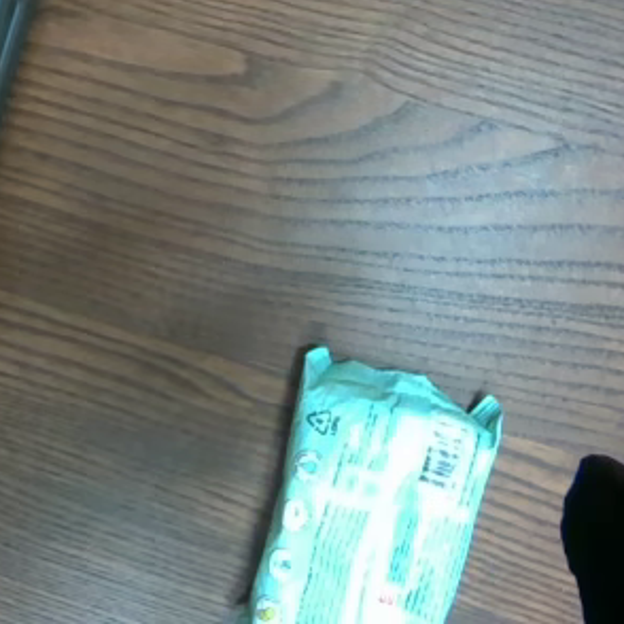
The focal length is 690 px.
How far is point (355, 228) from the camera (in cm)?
28.1
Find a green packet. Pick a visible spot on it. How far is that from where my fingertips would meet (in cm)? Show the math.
Where the fingertips would meet: pixel (218, 487), depth ≈ 9.5 cm
Green packet: pixel (389, 451), depth ≈ 25.8 cm
Forward = object depth - fingertip depth = 25.8 - 9.5 = 16.3 cm
Right of the fingertips ≈ 6.3 cm
Down from the fingertips ≈ 4.4 cm
Distance = sqrt(forward^2 + right^2 + down^2) = sqrt(16.3^2 + 6.3^2 + 4.4^2) = 18.0 cm
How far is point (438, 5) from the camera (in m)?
0.276
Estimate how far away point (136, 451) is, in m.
0.290
